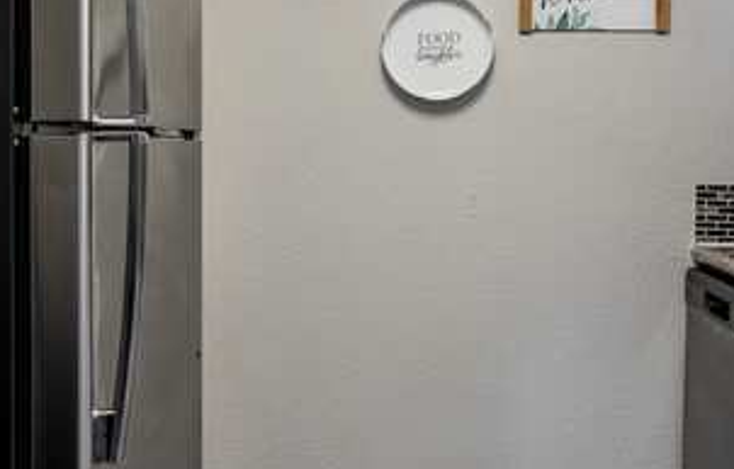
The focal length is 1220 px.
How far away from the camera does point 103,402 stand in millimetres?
1829

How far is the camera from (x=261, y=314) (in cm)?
290

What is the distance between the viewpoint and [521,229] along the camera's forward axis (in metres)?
2.86

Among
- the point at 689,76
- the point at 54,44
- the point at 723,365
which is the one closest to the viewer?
the point at 54,44

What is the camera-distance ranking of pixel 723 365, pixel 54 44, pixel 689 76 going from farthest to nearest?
1. pixel 689 76
2. pixel 723 365
3. pixel 54 44

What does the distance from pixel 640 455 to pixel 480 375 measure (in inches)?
16.8

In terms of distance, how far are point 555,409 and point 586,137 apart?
2.12 ft

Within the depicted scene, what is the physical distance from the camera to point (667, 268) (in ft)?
9.27

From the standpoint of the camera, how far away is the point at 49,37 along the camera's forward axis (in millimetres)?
1723

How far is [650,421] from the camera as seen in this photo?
2.84 m

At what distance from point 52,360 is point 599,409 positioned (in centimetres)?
151

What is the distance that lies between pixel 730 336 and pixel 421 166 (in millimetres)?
868

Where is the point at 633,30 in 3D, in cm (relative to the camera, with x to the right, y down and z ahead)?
(62, -48, 281)

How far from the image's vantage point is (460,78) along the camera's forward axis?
2834 mm

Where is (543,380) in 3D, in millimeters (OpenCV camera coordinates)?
(416, 344, 2858)

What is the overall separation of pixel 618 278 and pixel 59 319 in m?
1.50

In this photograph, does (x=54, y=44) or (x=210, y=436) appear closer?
(x=54, y=44)

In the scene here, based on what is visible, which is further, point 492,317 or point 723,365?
point 492,317

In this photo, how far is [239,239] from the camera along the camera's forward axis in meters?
2.90

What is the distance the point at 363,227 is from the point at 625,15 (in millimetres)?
785

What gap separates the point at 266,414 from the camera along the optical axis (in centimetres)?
291

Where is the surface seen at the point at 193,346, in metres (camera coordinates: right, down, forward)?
(-0.33, 0.21, 2.38)

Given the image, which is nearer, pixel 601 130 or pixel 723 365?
pixel 723 365
